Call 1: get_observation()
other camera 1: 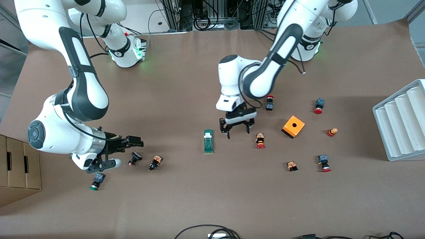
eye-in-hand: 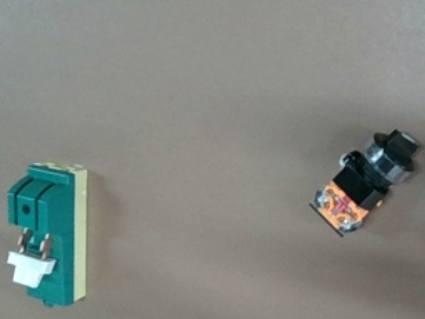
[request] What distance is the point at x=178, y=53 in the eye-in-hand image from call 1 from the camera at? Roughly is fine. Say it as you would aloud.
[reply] forty-two centimetres
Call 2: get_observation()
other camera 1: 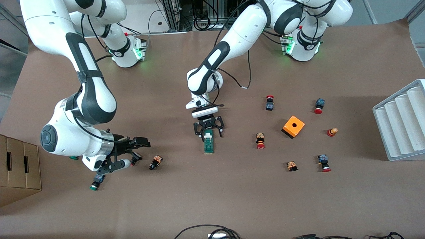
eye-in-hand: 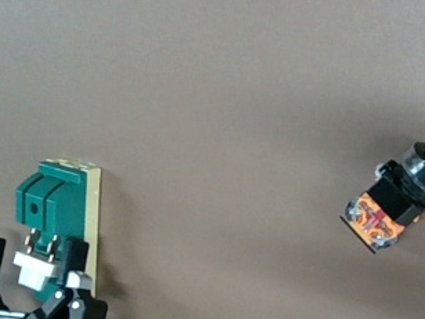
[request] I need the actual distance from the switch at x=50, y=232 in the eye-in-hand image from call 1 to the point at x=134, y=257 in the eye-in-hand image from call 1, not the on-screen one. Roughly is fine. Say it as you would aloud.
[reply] seven centimetres
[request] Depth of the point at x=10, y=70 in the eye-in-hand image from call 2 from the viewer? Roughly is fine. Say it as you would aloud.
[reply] forty-eight centimetres
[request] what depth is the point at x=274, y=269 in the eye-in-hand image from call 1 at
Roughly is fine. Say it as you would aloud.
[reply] forty-one centimetres
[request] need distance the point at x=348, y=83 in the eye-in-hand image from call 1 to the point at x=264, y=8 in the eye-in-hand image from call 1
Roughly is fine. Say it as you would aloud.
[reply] eight centimetres
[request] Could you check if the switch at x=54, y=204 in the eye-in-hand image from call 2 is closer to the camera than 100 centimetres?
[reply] yes
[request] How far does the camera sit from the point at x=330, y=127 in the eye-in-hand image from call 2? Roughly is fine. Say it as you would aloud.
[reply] thirty-five centimetres
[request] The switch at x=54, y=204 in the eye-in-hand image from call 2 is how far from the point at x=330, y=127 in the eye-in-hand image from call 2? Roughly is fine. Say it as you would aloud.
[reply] twenty-one centimetres
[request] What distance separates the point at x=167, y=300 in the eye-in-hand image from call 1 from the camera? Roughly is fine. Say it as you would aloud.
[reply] forty-six centimetres
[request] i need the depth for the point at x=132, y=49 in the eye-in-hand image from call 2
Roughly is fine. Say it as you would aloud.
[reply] forty-two centimetres
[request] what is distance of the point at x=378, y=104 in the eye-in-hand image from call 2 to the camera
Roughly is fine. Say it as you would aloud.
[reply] thirty-three centimetres
